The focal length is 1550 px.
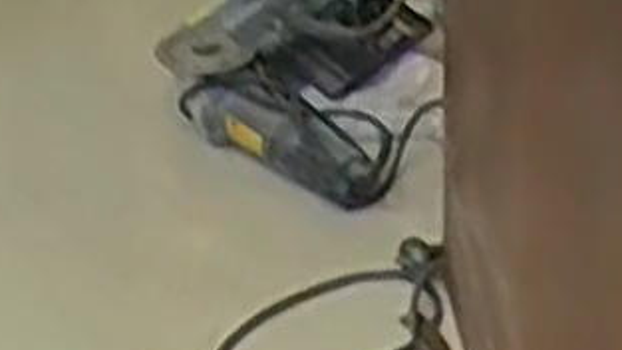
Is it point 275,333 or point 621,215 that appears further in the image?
point 275,333

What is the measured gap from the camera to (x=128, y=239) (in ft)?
5.74

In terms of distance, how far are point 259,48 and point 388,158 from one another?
0.18 meters

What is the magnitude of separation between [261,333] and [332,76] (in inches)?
15.37

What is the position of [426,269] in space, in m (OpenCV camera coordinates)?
(0.095, 0.078, 1.286)

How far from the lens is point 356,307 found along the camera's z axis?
124.7 cm

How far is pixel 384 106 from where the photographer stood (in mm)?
1515

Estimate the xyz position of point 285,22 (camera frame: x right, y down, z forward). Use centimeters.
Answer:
(-2.5, -14.4, 148.3)

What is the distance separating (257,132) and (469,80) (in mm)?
393

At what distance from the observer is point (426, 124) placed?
140.7 centimetres

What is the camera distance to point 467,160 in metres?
1.11

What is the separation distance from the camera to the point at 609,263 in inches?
29.06

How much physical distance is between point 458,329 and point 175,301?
58.9 centimetres

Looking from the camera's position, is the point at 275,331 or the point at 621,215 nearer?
the point at 621,215

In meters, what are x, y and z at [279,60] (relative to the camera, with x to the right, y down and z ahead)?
(-0.031, -0.109, 1.492)

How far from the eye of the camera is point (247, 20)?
146.1cm

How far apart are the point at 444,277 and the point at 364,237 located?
0.420ft

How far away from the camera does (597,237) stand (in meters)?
0.76

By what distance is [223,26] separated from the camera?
1452 mm

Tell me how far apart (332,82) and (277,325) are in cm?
37.9
